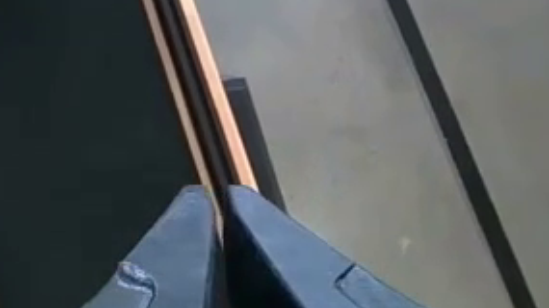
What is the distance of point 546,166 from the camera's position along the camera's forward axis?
191.9cm

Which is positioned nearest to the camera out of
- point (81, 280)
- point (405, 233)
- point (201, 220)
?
point (201, 220)

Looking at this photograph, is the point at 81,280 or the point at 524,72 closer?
the point at 81,280

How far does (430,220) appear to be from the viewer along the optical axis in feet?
5.552

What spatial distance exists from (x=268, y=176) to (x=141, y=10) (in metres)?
0.977

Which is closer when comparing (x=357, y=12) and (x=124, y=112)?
(x=124, y=112)

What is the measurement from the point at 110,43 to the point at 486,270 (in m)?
1.393

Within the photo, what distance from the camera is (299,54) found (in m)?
1.701

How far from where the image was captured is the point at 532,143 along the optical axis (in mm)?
1926

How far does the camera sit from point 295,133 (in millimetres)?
1614

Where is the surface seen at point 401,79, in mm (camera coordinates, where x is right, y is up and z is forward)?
(343, 208, 1814)

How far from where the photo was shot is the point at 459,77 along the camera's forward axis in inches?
74.93

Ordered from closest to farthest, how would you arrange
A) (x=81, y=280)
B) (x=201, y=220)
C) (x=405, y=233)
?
1. (x=201, y=220)
2. (x=81, y=280)
3. (x=405, y=233)

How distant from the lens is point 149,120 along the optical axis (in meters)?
0.545

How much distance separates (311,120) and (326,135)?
55 millimetres

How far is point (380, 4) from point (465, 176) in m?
0.536

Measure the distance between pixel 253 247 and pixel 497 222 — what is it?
5.903 feet

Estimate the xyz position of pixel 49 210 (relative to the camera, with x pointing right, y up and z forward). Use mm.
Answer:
(-179, -46, 484)

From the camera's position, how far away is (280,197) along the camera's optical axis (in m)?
1.535

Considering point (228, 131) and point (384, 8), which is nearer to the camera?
point (228, 131)

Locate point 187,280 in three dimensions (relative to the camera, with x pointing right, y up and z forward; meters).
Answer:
(-0.010, -0.014, 0.072)

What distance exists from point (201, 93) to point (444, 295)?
122.8 cm

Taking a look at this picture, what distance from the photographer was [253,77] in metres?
1.619
